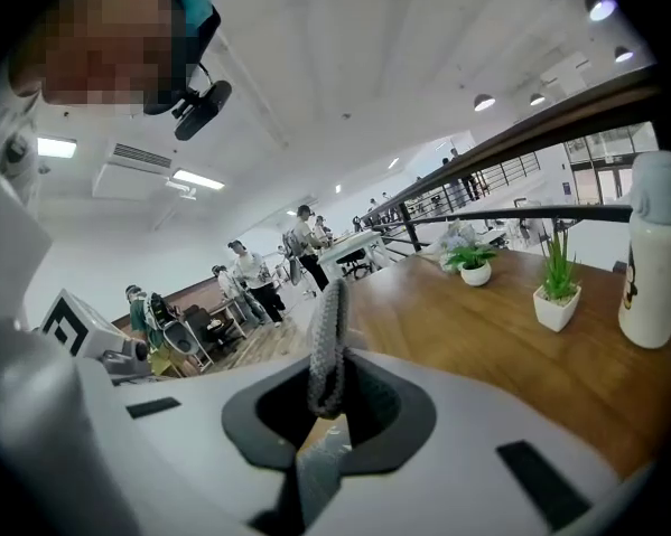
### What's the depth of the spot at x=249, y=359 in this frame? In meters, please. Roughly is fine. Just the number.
2.0

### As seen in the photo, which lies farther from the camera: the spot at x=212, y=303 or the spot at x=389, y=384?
spot at x=212, y=303

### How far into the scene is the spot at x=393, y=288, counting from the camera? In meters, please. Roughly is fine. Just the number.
0.5

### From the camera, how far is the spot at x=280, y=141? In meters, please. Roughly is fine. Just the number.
2.9

